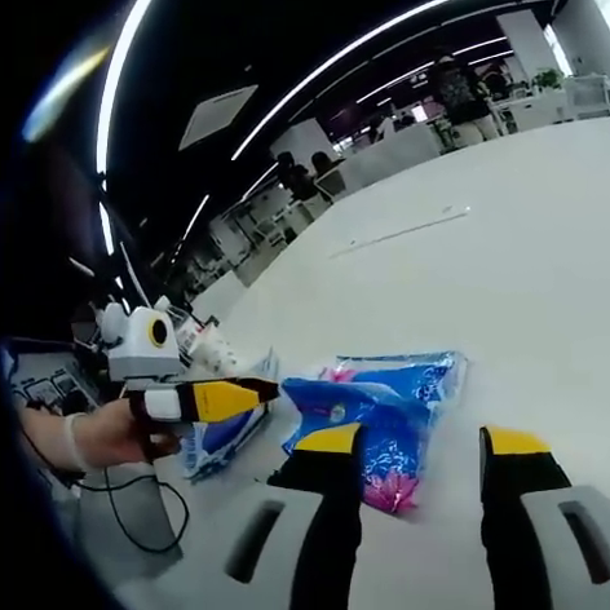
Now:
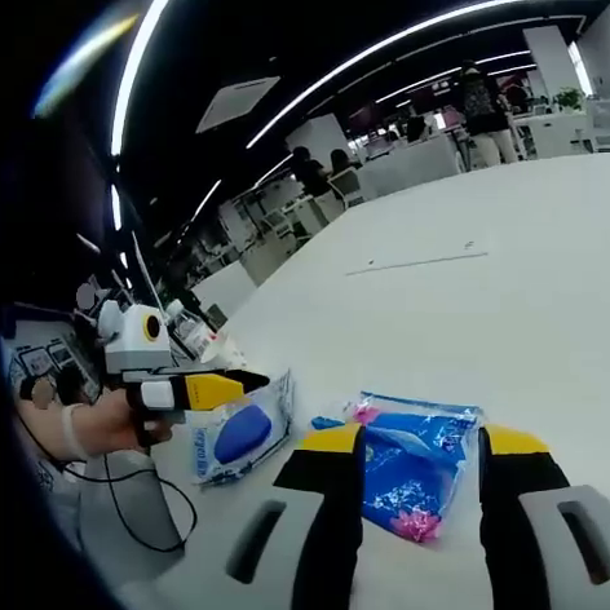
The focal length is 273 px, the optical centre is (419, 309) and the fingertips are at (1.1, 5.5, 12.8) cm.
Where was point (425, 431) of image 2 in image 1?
[402, 383]
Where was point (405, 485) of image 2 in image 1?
[378, 445]
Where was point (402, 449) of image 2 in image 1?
[375, 403]
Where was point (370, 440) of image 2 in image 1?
[343, 400]
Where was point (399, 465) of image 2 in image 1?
[372, 422]
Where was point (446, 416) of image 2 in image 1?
[423, 365]
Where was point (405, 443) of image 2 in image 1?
[375, 395]
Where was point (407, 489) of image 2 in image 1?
[382, 450]
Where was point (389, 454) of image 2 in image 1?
[362, 411]
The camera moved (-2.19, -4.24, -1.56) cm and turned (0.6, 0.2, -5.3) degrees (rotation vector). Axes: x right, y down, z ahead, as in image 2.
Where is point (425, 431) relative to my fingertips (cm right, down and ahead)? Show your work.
Same point in image 1: (402, 383)
Lens distortion: too large to triangulate
Depth by eye ≈ 19.7 cm
Right of the camera ≈ 0.5 cm
Down from the camera ≈ 9.4 cm
Offset = (right, down, depth) - fingertips = (0.5, 9.4, 19.7) - (1.1, 5.5, 12.8) = (-0.6, 3.9, 6.9) cm
Would closing now pinch that exact spot? no
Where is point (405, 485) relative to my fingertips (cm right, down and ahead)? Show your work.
Same point in image 1: (378, 445)
Lens distortion: too large to triangulate
Depth by eye ≈ 15.8 cm
Right of the camera ≈ -1.0 cm
Down from the camera ≈ 11.9 cm
Offset = (right, down, depth) - fingertips = (-1.0, 11.9, 15.8) - (1.1, 5.5, 12.8) = (-2.1, 6.4, 3.0) cm
Would closing now pinch that exact spot? no
